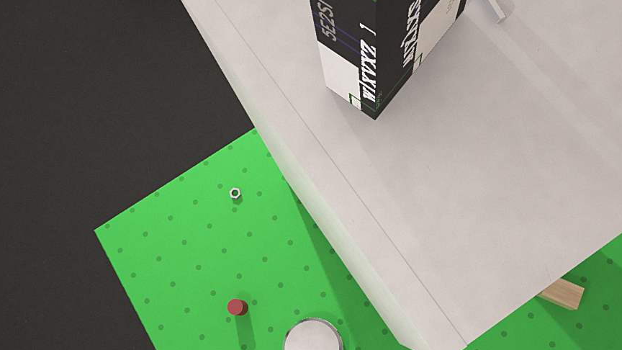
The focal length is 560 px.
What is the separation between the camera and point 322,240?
2.823ft

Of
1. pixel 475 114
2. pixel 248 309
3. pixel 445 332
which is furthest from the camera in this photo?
pixel 248 309

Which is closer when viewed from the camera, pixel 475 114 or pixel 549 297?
pixel 475 114

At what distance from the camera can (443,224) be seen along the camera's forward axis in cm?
32.2

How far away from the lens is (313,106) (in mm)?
350

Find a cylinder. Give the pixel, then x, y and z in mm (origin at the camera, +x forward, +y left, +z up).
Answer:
(237, 307), at (810, 105, -190)

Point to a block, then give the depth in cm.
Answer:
(563,294), 77.5 cm

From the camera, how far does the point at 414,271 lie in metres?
0.32

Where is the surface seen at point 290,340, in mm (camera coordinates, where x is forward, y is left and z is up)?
(792, 29, -234)

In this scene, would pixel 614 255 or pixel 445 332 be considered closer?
pixel 445 332

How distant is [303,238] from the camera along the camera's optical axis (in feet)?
2.83

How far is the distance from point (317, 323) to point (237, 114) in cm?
116.4

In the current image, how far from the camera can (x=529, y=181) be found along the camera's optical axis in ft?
1.06

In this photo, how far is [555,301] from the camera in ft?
2.57

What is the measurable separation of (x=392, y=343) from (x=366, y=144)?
0.54 meters

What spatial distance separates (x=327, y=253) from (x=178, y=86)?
1227 mm

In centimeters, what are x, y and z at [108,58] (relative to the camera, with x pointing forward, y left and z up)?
(196.4, 70.7, 40.5)

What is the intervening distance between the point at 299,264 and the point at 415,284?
0.55 m

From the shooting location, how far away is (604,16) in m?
0.34
